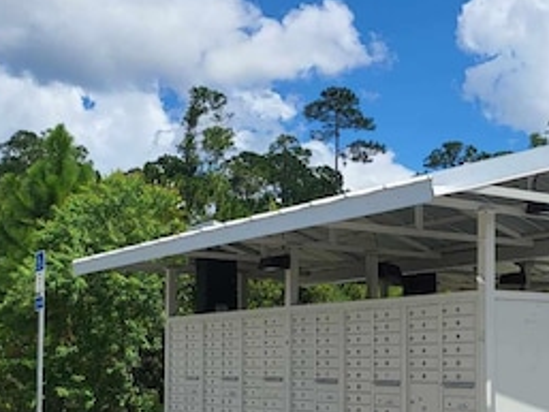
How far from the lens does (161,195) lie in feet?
64.2

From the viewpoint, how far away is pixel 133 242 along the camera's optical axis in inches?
705

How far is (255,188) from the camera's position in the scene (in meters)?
44.7

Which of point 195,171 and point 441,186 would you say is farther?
point 195,171

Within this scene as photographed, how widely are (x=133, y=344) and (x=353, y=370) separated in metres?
9.07

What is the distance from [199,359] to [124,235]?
22.5 ft

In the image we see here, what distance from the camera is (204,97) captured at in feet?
156

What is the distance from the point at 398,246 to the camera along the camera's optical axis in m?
10.7

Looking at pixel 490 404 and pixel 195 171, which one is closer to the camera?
pixel 490 404

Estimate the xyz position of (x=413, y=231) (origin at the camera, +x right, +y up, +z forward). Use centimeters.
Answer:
(128, -23, 892)

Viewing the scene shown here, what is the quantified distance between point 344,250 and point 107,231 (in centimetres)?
803

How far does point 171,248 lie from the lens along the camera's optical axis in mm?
10361

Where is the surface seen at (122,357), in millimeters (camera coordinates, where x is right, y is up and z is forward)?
(-2607, -2649, 17215)

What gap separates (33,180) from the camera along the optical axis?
20375mm

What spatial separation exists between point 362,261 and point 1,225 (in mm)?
10603

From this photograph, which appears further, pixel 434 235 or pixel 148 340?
pixel 148 340

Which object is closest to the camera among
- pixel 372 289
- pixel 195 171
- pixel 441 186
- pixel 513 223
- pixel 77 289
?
pixel 441 186

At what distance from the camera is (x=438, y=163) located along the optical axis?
55070 millimetres

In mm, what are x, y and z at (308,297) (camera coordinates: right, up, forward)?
(715, -1923, 20335)

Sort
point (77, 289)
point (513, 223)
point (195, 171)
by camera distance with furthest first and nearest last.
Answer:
point (195, 171), point (77, 289), point (513, 223)

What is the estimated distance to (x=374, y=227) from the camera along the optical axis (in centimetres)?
852

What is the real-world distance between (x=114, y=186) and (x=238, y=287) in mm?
7420

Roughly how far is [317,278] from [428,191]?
6757 millimetres
